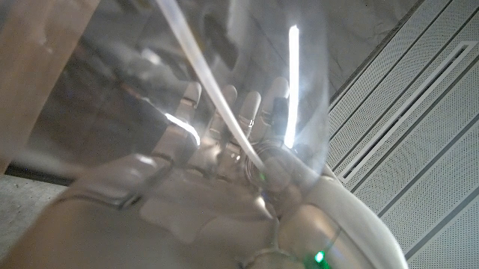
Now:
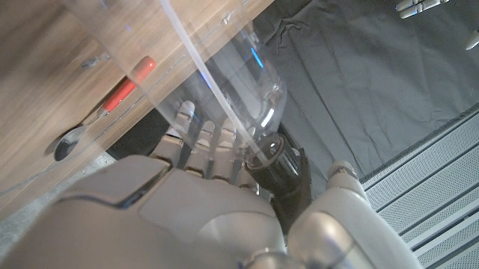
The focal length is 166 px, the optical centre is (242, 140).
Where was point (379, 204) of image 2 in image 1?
[336, 127]
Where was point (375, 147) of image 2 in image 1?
[328, 77]
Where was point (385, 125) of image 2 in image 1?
[335, 51]
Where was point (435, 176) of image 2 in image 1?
[377, 89]
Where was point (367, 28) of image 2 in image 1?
out of view
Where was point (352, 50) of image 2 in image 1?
out of view
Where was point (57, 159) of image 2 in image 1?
out of view
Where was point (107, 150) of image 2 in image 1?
[8, 171]
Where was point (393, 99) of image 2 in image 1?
[340, 18]
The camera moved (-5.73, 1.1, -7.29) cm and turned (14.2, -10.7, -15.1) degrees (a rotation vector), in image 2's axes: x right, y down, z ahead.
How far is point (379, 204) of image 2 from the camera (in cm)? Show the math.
Match in image 1: (336, 127)
Lens distortion: small, but non-square pixels can throw off triangulation
Depth by eye ≈ 127.0 cm
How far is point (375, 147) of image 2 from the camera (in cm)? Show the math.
Match in image 1: (328, 77)
Lens distortion: small
Without the rotation = (328, 77) rotated by (-14.2, 10.7, 15.1) degrees = (376, 146)
Shift in x = 376 - 375 = 1 px, too small to triangulate
Depth by eye ≈ 77.6 cm
